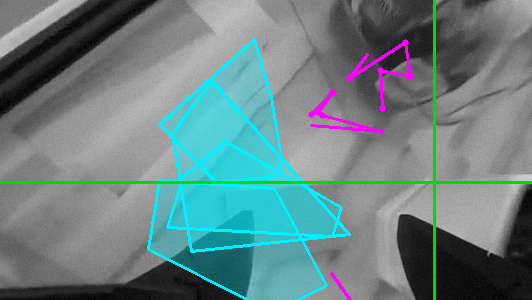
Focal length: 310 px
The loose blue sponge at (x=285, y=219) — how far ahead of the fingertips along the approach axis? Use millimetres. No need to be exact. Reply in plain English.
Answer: For the fingertips to be even with the loose blue sponge at (x=285, y=219), the arm must advance 149 millimetres.
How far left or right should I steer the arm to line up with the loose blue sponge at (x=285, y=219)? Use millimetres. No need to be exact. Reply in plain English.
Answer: The horizontal offset in the image from the tool tip to the loose blue sponge at (x=285, y=219) is 25 millimetres left.
